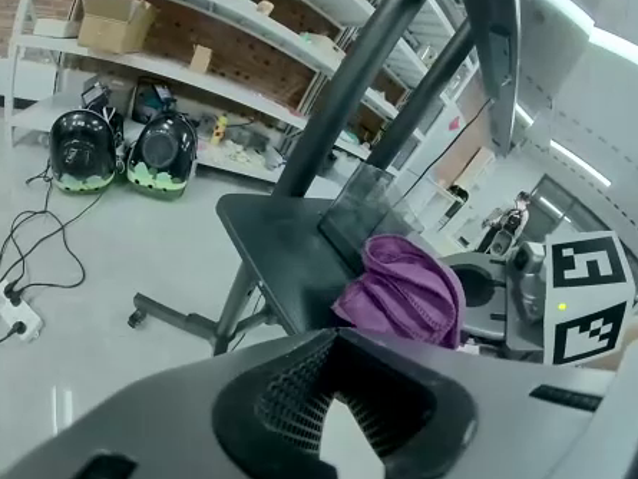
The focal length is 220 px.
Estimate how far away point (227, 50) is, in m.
1.259
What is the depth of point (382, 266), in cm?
17.1
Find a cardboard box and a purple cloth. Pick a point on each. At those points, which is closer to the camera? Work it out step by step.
Cardboard box: at (202, 56), depth ≈ 90.6 cm
Purple cloth: at (409, 296), depth ≈ 15.4 cm
Compare the depths: 15.4 < 90.6
Closer to the camera: purple cloth
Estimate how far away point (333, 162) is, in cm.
175.5
